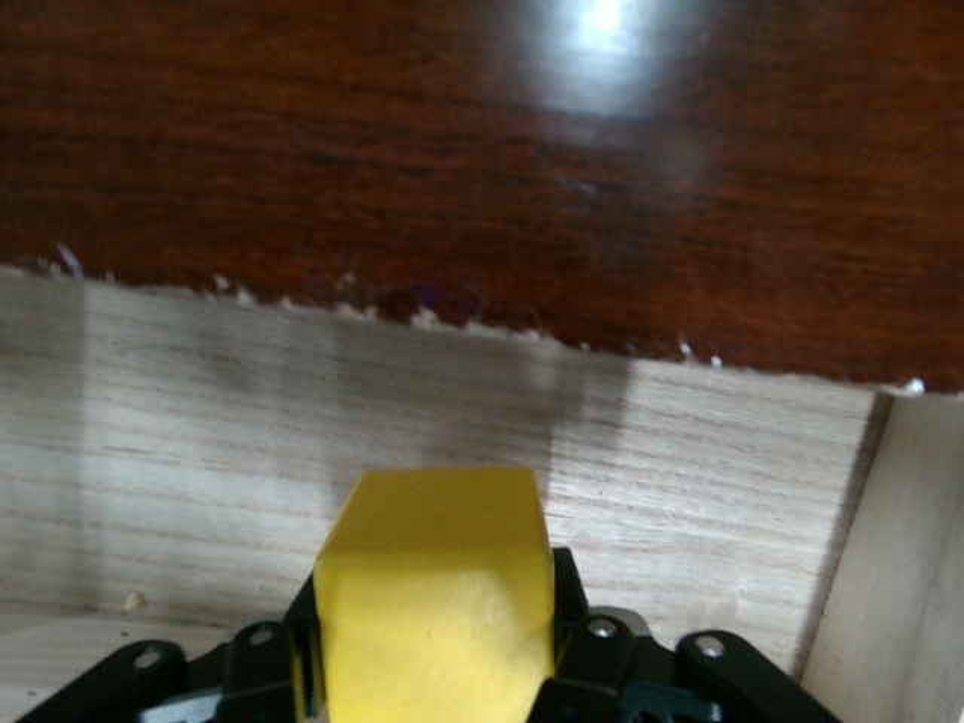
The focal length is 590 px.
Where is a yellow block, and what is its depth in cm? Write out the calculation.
Position in the image: (433, 595)
Edge pixels: (315, 595), (553, 595)
Apparent size = 553 - 315 = 238 px
Actual size: about 4.9 cm
Depth = focal length * actual size / apparent size = 590 * 4.9 / 238 = 12.1 cm
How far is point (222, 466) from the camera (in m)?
0.178
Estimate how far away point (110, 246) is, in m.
0.080
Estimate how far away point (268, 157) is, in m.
0.078
